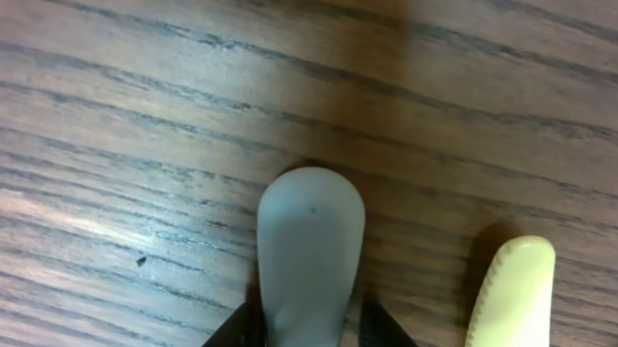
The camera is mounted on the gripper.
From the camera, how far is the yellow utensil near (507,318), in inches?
3.4

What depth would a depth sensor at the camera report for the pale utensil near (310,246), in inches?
3.3

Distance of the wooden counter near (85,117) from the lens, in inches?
3.0

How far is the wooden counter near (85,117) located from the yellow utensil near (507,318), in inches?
4.0

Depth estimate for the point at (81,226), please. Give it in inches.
3.4

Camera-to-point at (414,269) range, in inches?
3.5

